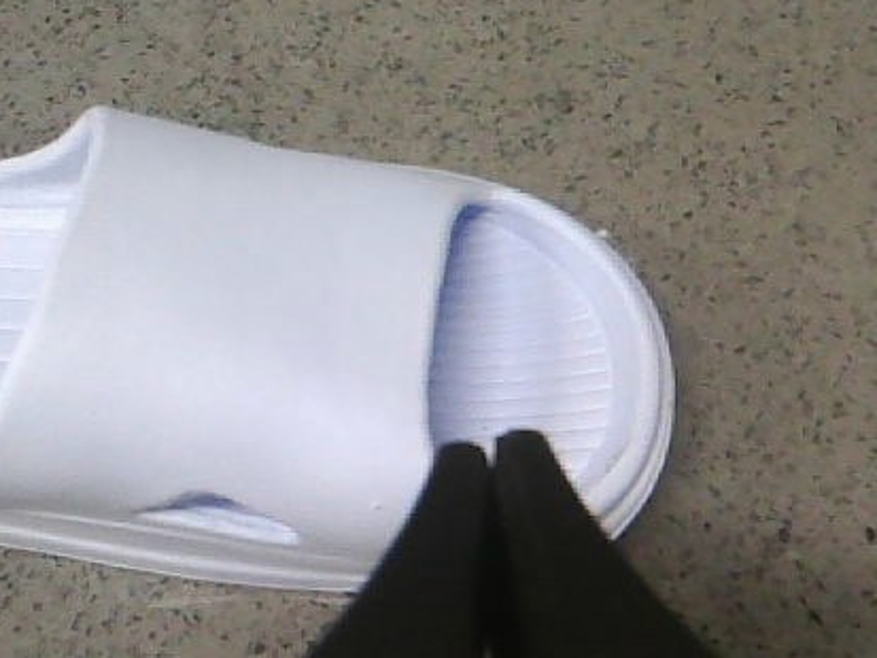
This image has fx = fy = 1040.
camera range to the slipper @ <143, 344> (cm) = 19.2
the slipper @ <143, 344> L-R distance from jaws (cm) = left 6.4
